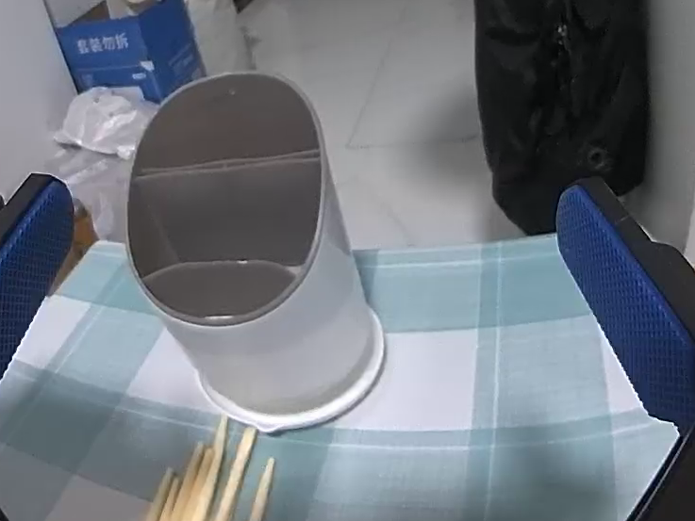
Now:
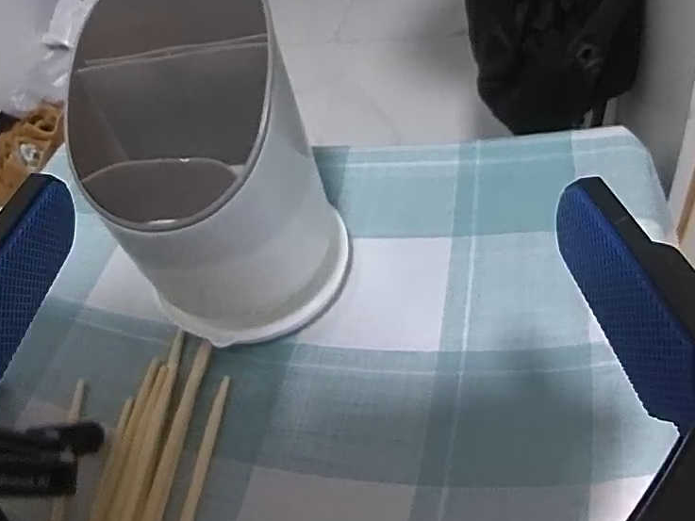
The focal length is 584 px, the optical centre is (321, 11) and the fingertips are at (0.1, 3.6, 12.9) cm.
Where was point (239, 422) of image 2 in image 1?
[285, 499]
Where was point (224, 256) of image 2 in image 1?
[273, 348]
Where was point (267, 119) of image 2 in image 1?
[321, 225]
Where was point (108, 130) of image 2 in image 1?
[163, 234]
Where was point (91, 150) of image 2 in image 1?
[147, 252]
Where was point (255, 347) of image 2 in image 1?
[298, 431]
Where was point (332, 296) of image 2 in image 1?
[370, 384]
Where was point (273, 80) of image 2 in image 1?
[326, 191]
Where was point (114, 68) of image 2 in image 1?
[171, 177]
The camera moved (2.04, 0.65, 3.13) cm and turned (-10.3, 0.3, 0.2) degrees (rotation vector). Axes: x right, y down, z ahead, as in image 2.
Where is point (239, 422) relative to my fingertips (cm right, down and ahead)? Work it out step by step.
In image 1: (285, 499)
Lens distortion: too large to triangulate
Estimated depth ≈ 22.8 cm
Right of the camera ≈ -3.9 cm
Down from the camera ≈ 19.8 cm
From the fingertips = (right, down, depth) − fingertips = (-3.9, 19.8, 22.8) − (0.1, 3.6, 12.9) = (-4.0, 16.2, 9.9) cm
Would closing now pinch that exact spot? no
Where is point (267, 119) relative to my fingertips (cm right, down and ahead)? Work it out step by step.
In image 1: (321, 225)
Lens distortion: small
Corrected for the turn = (321, 225) rotated by (10.3, -0.3, -0.2) degrees = (319, 112)
Disparity in x = 319 − 267 = 52 px
Pixels from centre = 319 − 321 = -2 px
Depth = (focal length × move right − pixels from centre × move ahead) ÷ disparity = (584 × 2.04 − (-2) × 3.13) ÷ 52 = (1191.36 − (-6.26)) ÷ 52 = 1197.62 ÷ 52 = 23.0 cm
Right of the camera = (x − centre x) × depth ÷ focal length = (267 − 321) × 23.0 ÷ 584 = -2.1 cm
Down from the camera = (y − centre y) × depth ÷ focal length = (119 − 11) × 23.0 ÷ 584 = 4.3 cm
From the fingertips = (right, down, depth) − fingertips = (-2.1, 4.3, 23.0) − (0.1, 3.6, 12.9) = (-2.2, 0.7, 10.1) cm
Would closing now pinch that exact spot? no
